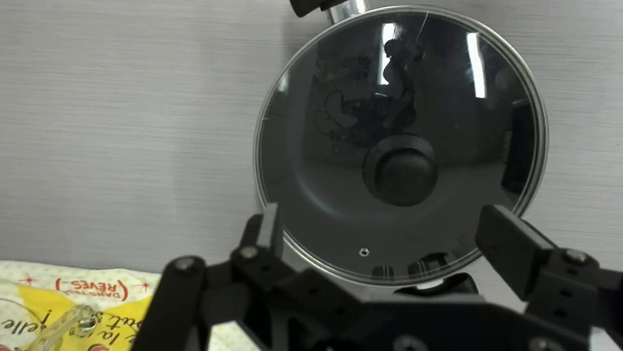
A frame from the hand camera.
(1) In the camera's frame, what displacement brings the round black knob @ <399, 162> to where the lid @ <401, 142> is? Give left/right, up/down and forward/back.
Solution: right by 0.4 cm / up by 1.6 cm / forward by 1.0 cm
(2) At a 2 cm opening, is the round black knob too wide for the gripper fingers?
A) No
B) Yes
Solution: B) Yes
